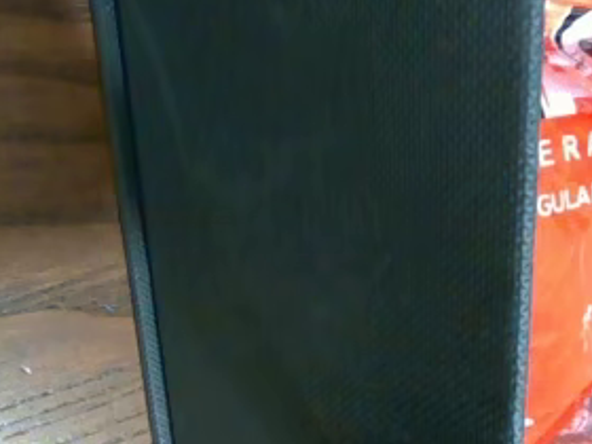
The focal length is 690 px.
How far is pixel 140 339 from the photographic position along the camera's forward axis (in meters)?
0.127

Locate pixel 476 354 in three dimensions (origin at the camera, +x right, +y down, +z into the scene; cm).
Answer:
(1.8, 1.3, 6.7)

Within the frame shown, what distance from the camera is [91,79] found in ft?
0.375

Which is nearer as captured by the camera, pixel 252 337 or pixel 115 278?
pixel 252 337

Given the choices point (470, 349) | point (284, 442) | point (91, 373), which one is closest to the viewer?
point (470, 349)

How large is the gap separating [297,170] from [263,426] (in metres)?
0.042

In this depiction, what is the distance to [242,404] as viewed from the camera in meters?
0.106

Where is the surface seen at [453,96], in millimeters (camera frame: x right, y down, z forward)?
(14, -11, 63)

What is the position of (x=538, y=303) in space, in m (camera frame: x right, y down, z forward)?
(0.029, 0.010, 0.082)

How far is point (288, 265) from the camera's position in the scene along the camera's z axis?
0.291 ft

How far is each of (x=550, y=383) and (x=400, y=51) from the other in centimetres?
4.6

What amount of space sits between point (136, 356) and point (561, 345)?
3.00 inches

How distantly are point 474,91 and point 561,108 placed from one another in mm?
32

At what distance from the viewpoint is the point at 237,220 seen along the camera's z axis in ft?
0.315

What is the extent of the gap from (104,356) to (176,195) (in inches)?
1.39

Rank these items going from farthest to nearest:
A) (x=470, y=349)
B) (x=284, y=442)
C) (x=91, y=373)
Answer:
(x=91, y=373)
(x=284, y=442)
(x=470, y=349)

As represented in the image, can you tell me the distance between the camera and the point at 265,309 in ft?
0.312

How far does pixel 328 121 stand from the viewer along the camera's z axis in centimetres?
7.7

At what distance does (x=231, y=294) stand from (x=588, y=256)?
0.050m

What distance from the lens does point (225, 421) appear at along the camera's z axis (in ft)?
0.366

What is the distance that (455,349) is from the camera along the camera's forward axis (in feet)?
0.226

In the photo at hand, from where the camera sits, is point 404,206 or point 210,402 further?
point 210,402
